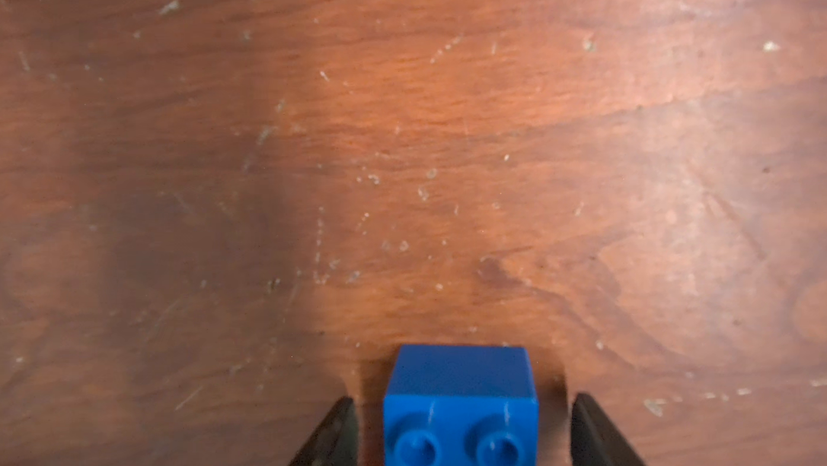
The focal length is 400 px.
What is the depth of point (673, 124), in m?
0.09
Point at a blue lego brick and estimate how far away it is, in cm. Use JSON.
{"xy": [459, 406], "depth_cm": 8.2}
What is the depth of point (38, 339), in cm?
10.7
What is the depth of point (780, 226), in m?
0.09
